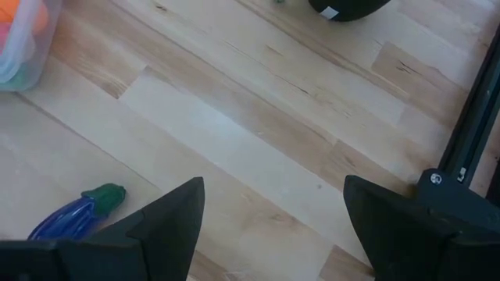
Prompt: Is the gripper's right side, from the camera's view, the side facing the glossy purple toy eggplant?
Response: no

Prompt: From the camera's view, if a tape measure were pulled out from the gripper to reach the glossy purple toy eggplant, which way would it extend, left or right?
Response: left

Prompt: To tow the green cap @ (108, 194) toward the nearer side edge of the picture, do you pull it right?
Response: no

